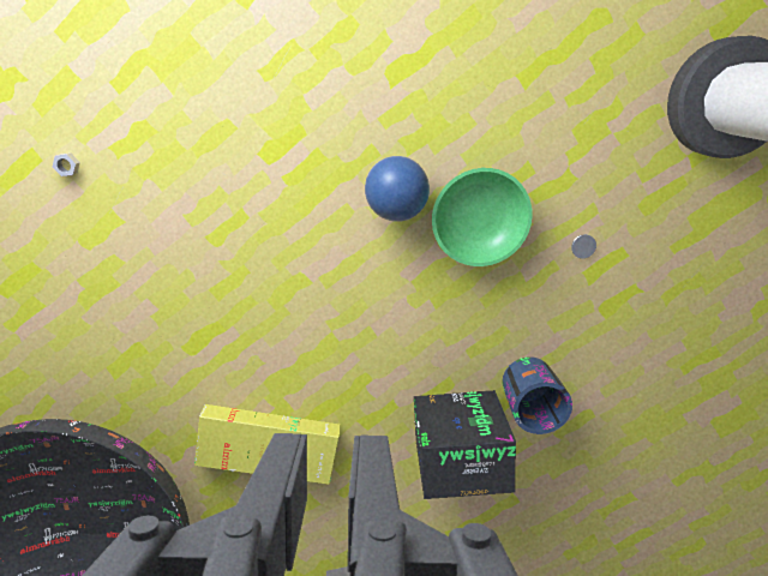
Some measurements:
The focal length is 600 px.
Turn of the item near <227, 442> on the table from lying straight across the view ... 11°
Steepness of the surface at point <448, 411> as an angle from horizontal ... 90°
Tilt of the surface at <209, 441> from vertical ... 90°
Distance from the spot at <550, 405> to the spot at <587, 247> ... 14.4 centimetres
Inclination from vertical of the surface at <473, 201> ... 90°
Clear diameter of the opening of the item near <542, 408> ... 4.3 centimetres
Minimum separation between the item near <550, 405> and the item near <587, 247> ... 9.9 centimetres
